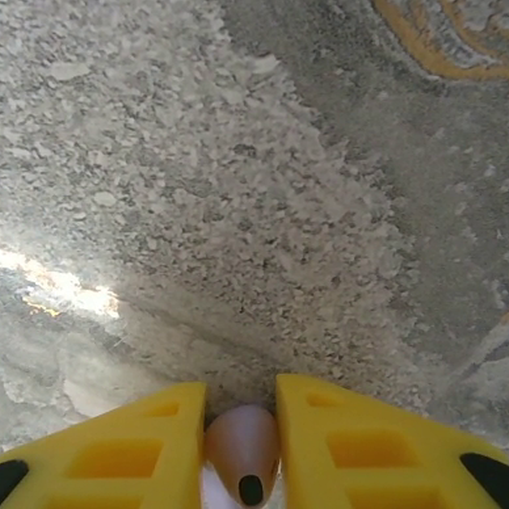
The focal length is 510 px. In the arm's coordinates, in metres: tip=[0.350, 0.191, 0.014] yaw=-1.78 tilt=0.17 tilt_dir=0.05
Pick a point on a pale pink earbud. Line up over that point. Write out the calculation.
Pale pink earbud: pixel (242, 450)
Going straight down, the gripper lands at: (242, 401)
Error right in the image ≈ 0.000 m
Error up in the image ≈ -0.002 m
Image right, in the arm's axes = (cos(yaw), sin(yaw)) = (cos(-1.78), sin(-1.78)) = (-0.208, -0.978)
Image up, in the arm's axes = (-sin(yaw), cos(yaw)) = (0.978, -0.208)
Move = error right × image right + error up × image up = 0.000 × (-0.208, -0.978) + (-0.002) × (0.978, -0.208) = (-0.002, 0.000) m
Goal = tip + move = (0.350, 0.191) + (-0.002, 0.000) = (0.348, 0.191) m
Distance to move = √((-0.002)² + 0.000²) = 0.002 m
Lined up already (within 0.02 m)? 0.002 < 0.02, so yes
